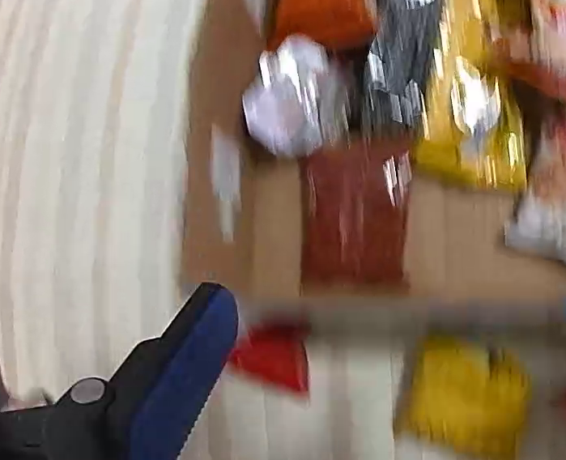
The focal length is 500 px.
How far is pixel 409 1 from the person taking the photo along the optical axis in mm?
278

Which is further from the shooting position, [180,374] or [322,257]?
[322,257]

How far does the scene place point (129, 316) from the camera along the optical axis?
33.4 cm

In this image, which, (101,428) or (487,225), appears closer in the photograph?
(101,428)

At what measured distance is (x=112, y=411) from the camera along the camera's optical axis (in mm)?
83

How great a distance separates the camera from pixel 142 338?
1.084 ft

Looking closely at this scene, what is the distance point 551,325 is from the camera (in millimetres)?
281

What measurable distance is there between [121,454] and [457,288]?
247mm

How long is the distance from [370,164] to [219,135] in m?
0.088

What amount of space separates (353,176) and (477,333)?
0.122 meters

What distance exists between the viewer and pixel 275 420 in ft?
1.009

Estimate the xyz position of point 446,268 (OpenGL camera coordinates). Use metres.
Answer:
(0.096, -0.024, -0.289)

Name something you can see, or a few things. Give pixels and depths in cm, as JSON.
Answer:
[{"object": "yellow pack", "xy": [468, 395], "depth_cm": 28.1}, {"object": "yellow bag", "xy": [471, 83], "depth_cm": 27.9}, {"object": "red pack", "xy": [270, 355], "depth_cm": 30.9}]

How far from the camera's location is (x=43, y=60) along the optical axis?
14.56 inches

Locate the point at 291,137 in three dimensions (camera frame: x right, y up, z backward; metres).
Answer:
(0.005, 0.052, -0.283)

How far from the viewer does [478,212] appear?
28.8 centimetres

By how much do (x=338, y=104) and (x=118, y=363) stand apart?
0.228 metres
